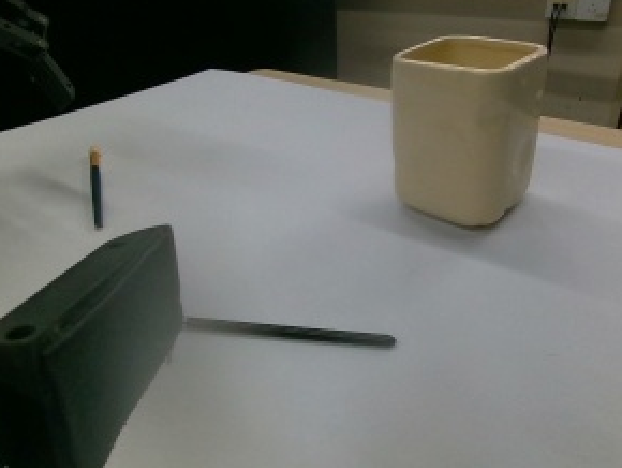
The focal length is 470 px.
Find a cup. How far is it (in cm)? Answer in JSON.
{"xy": [468, 80], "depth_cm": 26.3}
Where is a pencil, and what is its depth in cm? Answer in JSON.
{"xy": [99, 220], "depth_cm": 35.1}
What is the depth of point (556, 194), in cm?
35.2
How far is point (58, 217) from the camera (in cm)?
36.4
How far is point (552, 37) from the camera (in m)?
1.40
